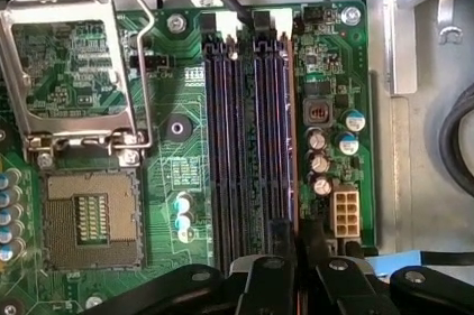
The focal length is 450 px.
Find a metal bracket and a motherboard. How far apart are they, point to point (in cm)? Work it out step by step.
Metal bracket: pixel (114, 132), depth ≈ 18.0 cm
Motherboard: pixel (238, 149), depth ≈ 18.0 cm
Offset in the image plane ≈ 5.1 cm
Depth offset = 18.0 − 18.0 = 0.0 cm
Distance = √(offset in the image plane² + depth offset²) = √(5.1² + 0.0²) = 5.1 cm
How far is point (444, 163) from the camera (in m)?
0.195
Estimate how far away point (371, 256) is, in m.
0.182
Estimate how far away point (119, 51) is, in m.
0.162
